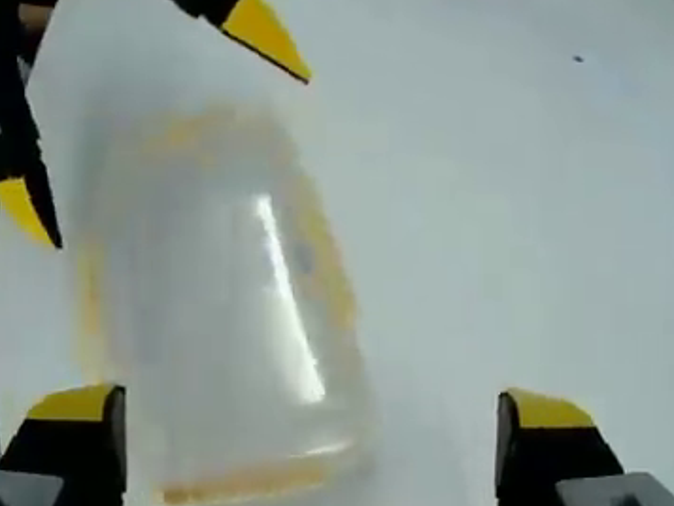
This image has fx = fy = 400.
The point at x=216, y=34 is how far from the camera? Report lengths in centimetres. 33.6 cm
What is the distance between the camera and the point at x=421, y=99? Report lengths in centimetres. 30.2 cm
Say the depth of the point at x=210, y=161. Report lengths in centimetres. 27.0 cm
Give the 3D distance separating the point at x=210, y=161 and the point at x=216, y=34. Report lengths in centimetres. 16.4 cm
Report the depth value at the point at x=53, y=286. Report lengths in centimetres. 22.5 cm
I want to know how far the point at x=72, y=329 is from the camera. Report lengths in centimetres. 21.5 cm
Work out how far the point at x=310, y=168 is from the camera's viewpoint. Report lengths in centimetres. 26.9 cm
